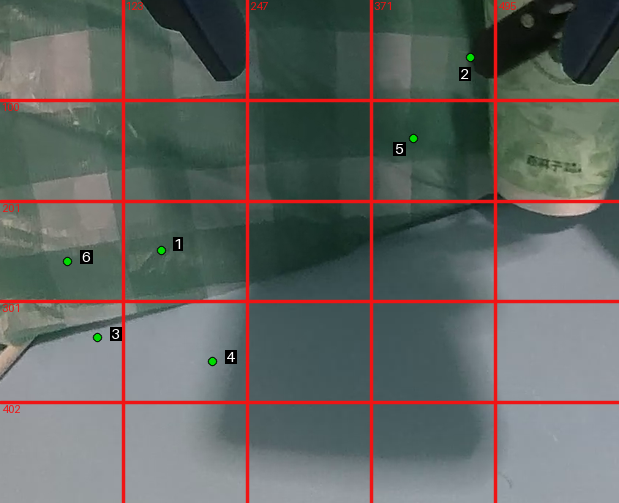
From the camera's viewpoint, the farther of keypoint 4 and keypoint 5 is keypoint 5.
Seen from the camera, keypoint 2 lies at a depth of 19.0cm.
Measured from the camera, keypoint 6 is 18.1cm away.
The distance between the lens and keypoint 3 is 19.2cm.
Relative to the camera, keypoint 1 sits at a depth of 19.2cm.
